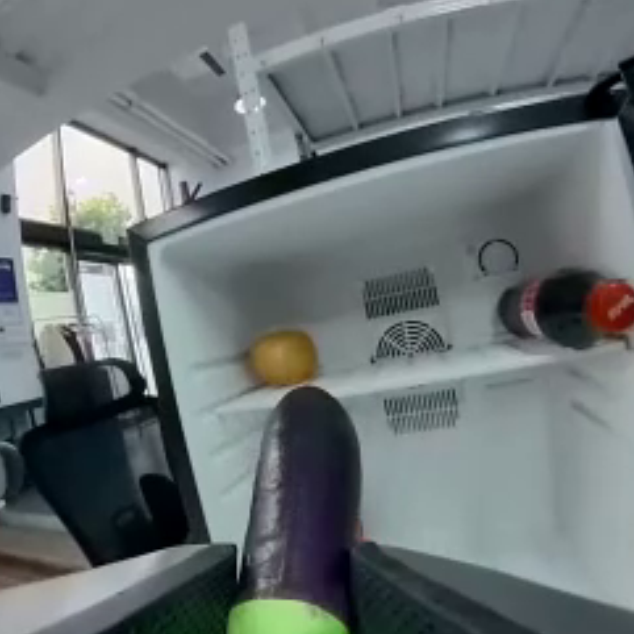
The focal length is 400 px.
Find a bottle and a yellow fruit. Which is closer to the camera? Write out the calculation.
Bottle: at (569, 306), depth ≈ 24.0 cm
Yellow fruit: at (282, 356), depth ≈ 40.7 cm
Compare the depths: 24.0 < 40.7
Closer to the camera: bottle
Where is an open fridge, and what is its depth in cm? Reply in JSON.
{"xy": [503, 490], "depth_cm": 44.5}
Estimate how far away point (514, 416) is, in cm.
43.7
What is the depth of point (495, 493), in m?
0.45
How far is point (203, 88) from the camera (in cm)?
481.9
